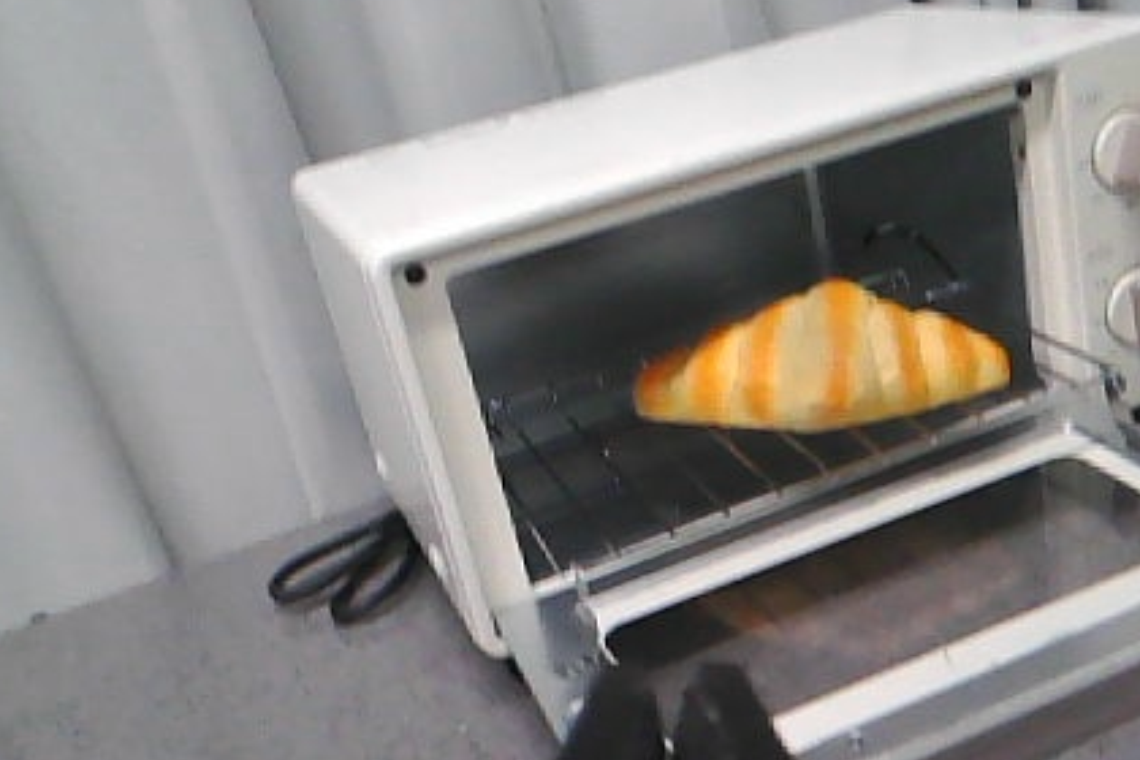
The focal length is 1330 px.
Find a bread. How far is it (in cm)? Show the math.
Pixel: (831, 359)
Opposite edges: (633, 394), (966, 327)
Span in pixels = sqrt((966 - 633)^2 + (394 - 327)^2) = 340 px
True span: about 14.1 cm
Distance from the camera = focal length * true span / span in pixels = 1330 * 14.1 / 340 = 55.2 cm
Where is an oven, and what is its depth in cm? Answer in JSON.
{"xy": [956, 584], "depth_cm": 55.6}
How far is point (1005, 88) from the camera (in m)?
0.541
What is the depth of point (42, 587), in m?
0.694
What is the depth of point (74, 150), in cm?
64.0
